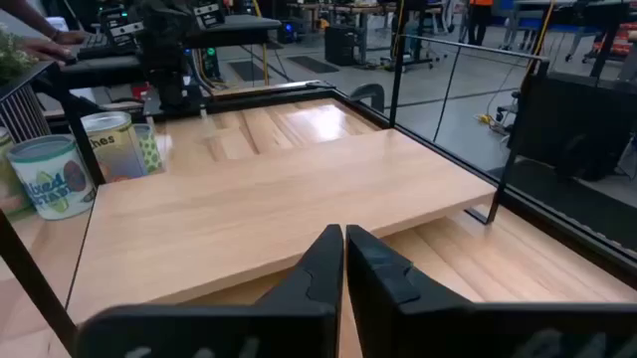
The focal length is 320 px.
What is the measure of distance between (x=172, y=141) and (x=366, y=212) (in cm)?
42.2

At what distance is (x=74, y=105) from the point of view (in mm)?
324

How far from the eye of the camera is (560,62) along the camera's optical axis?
3481mm

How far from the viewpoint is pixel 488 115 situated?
3.090 meters

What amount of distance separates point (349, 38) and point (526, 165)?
106.26 inches

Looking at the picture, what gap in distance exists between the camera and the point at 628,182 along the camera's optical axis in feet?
6.783

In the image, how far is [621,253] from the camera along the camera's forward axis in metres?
0.303

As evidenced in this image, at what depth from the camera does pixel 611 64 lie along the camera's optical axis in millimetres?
2569

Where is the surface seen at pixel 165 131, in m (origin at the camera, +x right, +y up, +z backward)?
(-0.289, 0.095, -0.625)

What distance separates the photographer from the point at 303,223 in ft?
1.004

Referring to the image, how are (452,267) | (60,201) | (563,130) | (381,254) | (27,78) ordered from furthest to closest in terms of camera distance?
(563,130)
(60,201)
(452,267)
(27,78)
(381,254)

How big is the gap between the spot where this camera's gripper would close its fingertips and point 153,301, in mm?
189

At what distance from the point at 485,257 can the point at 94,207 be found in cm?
40.1

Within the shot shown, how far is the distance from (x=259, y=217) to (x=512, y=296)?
240 millimetres

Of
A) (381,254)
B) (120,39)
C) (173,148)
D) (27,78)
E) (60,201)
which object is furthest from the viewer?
(173,148)

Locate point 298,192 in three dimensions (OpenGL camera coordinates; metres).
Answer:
(-0.018, -0.012, -0.350)

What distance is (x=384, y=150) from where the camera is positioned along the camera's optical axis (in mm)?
439

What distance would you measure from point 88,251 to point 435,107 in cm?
356.7

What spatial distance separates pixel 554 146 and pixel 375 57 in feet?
8.694

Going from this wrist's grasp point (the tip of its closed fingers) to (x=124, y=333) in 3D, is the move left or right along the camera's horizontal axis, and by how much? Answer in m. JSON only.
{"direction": "left", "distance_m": 0.032}

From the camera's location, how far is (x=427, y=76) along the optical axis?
14.376 feet

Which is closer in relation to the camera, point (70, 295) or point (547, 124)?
point (70, 295)

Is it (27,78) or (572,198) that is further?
(572,198)

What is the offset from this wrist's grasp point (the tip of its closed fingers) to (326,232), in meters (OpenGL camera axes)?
(-0.007, 0.003, 0.010)

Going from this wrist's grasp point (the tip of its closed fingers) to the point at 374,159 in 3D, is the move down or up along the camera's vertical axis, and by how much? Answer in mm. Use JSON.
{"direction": "up", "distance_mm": 46}

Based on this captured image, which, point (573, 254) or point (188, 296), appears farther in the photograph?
point (573, 254)

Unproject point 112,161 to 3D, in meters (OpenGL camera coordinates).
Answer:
(-0.249, 0.024, -0.396)
